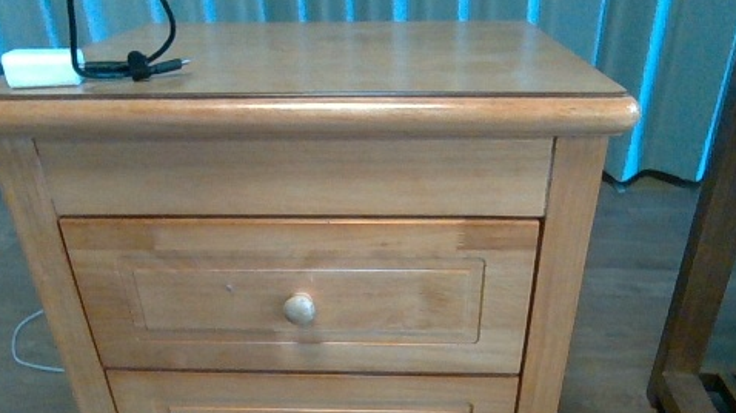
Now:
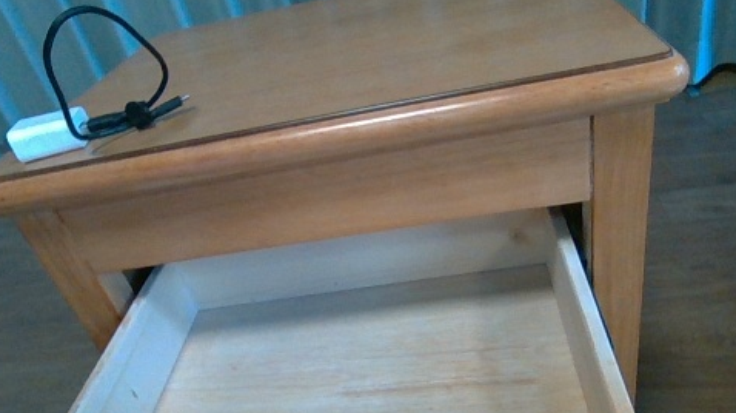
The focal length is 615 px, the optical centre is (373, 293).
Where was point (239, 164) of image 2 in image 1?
[232, 123]
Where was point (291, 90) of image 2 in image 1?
[287, 74]
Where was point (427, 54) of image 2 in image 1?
[415, 68]
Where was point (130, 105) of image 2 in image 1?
[132, 54]
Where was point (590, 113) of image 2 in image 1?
[554, 134]
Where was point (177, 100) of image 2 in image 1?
[178, 63]
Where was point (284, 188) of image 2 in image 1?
[268, 157]
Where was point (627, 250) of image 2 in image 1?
[568, 269]
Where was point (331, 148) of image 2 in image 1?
[322, 124]
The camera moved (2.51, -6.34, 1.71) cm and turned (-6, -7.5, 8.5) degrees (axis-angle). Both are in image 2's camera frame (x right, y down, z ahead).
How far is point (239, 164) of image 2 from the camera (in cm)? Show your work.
In image 1: (232, 123)
Lens distortion: small
With the camera's turn undone = (232, 123) rotated by (6, 7.5, -8.5) degrees = (283, 74)
Disparity in y = 74 - 164 = -90 px
Pixels from centre = 74 - 293 = -219 px
Depth = (focal length * move down - pixels from centre * move ahead) / disparity = (615 * (-6.34) - (-219) * 1.71) / (-90) = (-3899.1 - (-374.49)) / (-90) = -3524.61 / (-90) = 39.2 cm
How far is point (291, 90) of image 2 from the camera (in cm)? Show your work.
In image 1: (287, 74)
Lens distortion: small
With the camera's turn undone = (287, 74) rotated by (6, 7.5, -8.5) degrees = (329, 12)
Disparity in y = 12 - 90 = -78 px
Pixels from centre = 12 - 293 = -281 px
Depth = (focal length * move down - pixels from centre * move ahead) / disparity = (615 * (-6.34) - (-281) * 1.71) / (-78) = (-3899.1 - (-480.51)) / (-78) = -3418.59 / (-78) = 43.8 cm
